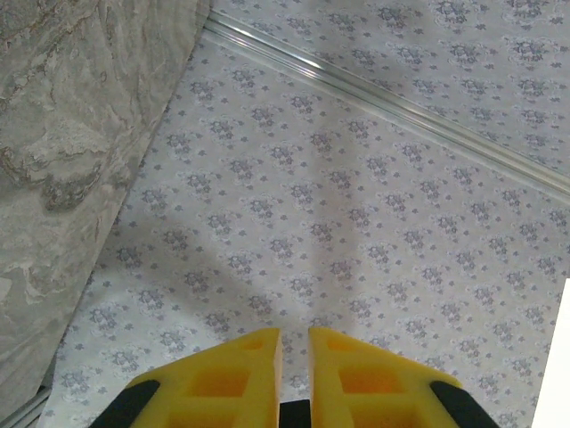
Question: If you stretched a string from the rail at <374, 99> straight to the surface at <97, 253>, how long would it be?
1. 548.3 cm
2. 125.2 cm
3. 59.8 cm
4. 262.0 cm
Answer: 3

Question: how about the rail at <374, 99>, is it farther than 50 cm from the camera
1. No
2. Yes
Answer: 2

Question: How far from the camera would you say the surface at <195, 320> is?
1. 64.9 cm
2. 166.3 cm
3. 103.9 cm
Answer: 1

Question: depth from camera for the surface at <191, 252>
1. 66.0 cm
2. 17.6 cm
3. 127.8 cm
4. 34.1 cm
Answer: 1

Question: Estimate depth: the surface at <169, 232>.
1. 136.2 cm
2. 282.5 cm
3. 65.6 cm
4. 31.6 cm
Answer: 3

